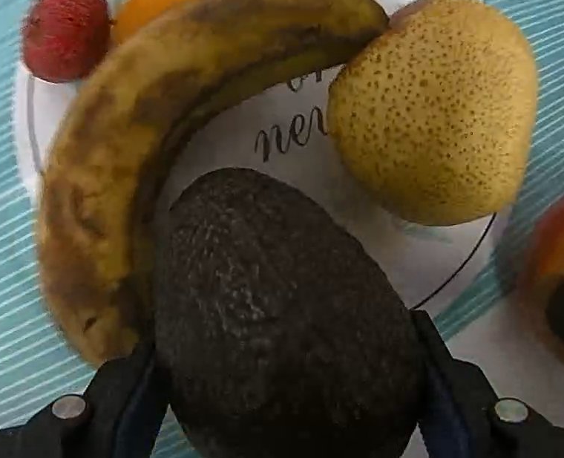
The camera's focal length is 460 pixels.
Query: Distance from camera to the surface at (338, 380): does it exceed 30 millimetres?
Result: Yep
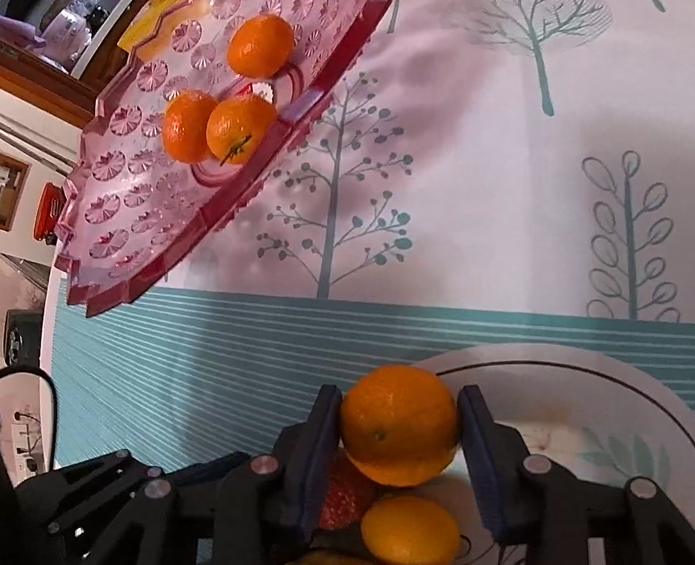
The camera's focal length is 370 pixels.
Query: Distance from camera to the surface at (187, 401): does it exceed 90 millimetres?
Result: Yep
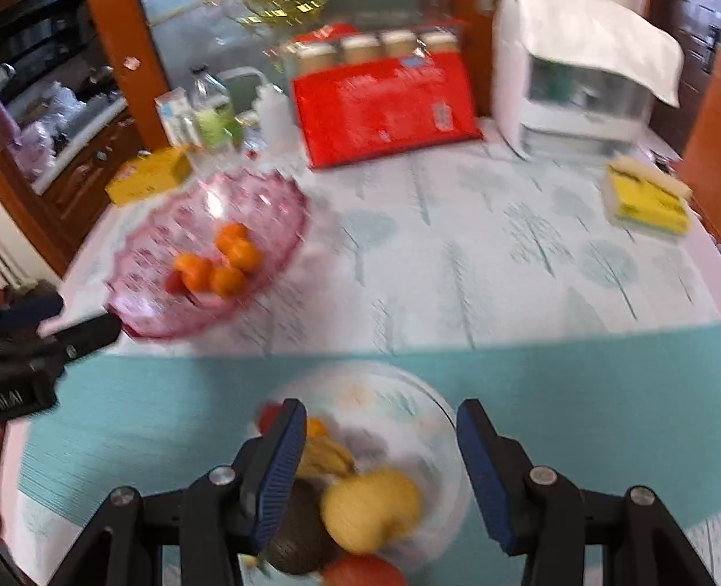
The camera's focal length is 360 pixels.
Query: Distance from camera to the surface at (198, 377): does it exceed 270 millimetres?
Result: Yep
